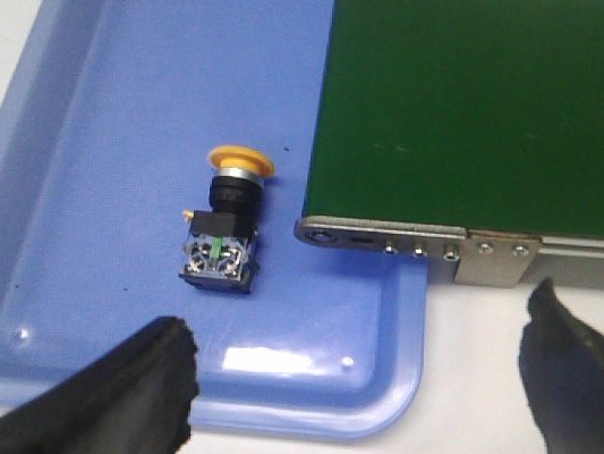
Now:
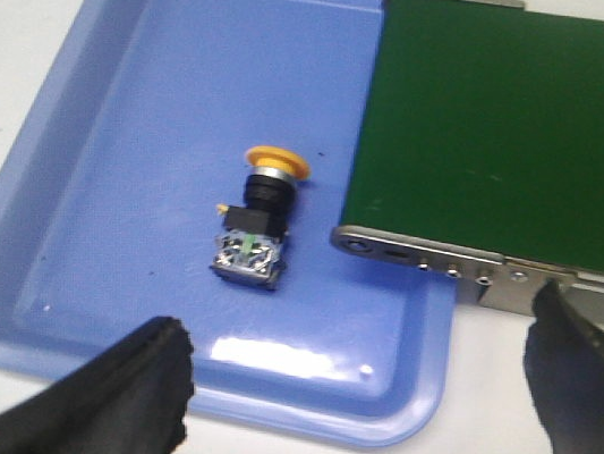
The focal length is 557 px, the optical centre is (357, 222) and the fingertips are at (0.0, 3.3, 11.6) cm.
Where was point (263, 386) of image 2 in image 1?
[244, 390]
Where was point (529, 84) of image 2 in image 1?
[484, 54]
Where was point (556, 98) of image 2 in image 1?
[512, 65]
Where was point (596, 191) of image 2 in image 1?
[556, 154]
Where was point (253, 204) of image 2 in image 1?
[219, 207]
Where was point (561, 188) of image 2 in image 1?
[520, 156]
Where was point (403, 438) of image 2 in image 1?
[386, 425]
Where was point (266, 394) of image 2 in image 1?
[248, 398]
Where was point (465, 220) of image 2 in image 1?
[426, 198]
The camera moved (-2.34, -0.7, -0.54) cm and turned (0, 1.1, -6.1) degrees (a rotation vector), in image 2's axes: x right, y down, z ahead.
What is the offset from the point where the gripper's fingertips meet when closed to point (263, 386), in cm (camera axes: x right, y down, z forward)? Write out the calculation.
Match in image 1: (244, 390)
Lens distortion: small
With the camera's turn undone = (244, 390) rotated by (0, -1.1, 6.1) degrees = (216, 377)
Shift in x = 216 - 263 = -47 px
Pixels from centre = 216 - 357 = -141 px
Depth = (focal length · move right - pixels from centre · move ahead) / shift = (557 · (-2.34) - (-141) · (-0.54)) / (-47) = (-1303.38 - 76.14) / (-47) = -1379.52 / (-47) = 29.4 cm
Right of the camera = (x - centre x) · depth / focal length = (263 - 357) · 29.4 / 557 = -5.0 cm
Down from the camera = (y - centre y) · depth / focal length = (386 - 222) · 29.4 / 557 = 8.7 cm
From the fingertips = (right, down, depth) - fingertips = (-5.0, 8.7, 29.4) - (0.0, 3.3, 11.6) = (-5.0, 5.4, 17.8) cm
Would closing now pinch that exact spot? no
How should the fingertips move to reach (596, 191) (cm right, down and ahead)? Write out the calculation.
Match in image 1: (556, 154)
Lens distortion: small
With the camera's turn undone = (556, 154) rotated by (0, -1.1, 6.1) degrees = (550, 175)
Shift in x = 550 - 596 = -46 px
Pixels from centre = 550 - 357 = 193 px
Depth = (focal length · move right - pixels from centre · move ahead) / shift = (557 · (-2.34) - 193 · (-0.54)) / (-46) = (-1303.38 - (-104.22)) / (-46) = -1199.16 / (-46) = 26.1 cm
Right of the camera = (x - centre x) · depth / focal length = (596 - 357) · 26.1 / 557 = 11.2 cm
Down from the camera = (y - centre y) · depth / focal length = (191 - 222) · 26.1 / 557 = -1.5 cm
From the fingertips = (right, down, depth) - fingertips = (11.2, -1.5, 26.1) - (0.0, 3.3, 11.6) = (11.2, -4.8, 14.5) cm
Would closing now pinch that exact spot? no
